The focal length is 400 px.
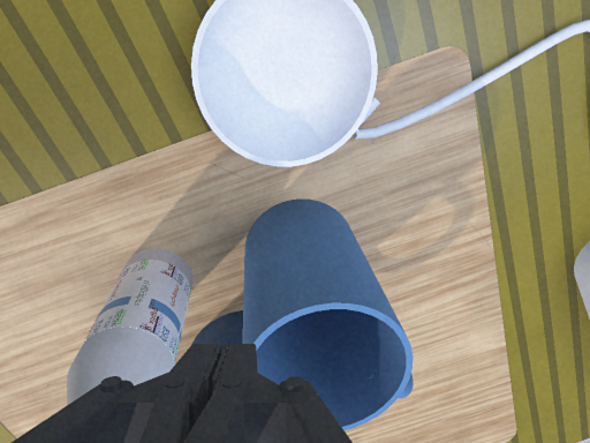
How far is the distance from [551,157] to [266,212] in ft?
0.633

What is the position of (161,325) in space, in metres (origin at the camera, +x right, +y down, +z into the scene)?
(-0.069, 0.054, 0.209)

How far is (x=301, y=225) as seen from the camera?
8.94 inches

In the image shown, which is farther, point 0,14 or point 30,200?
point 30,200

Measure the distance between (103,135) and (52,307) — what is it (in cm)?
12.9

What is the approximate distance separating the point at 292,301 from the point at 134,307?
0.306ft

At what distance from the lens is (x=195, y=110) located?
0.234m

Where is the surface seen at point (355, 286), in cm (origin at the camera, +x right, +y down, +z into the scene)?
(2.6, 2.8, 17.5)

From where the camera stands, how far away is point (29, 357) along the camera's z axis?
0.962 feet

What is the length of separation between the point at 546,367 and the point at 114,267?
364mm

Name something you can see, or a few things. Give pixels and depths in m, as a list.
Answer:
- mug (328, 344): 0.241 m
- bowl (284, 76): 0.227 m
- bottle (136, 324): 0.199 m

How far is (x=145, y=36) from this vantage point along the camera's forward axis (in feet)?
0.709

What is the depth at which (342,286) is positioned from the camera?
0.565 ft

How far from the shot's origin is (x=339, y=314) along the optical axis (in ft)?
0.847

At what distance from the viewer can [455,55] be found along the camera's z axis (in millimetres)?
236

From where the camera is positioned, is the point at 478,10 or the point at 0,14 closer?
the point at 0,14

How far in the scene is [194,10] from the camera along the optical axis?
21.4cm
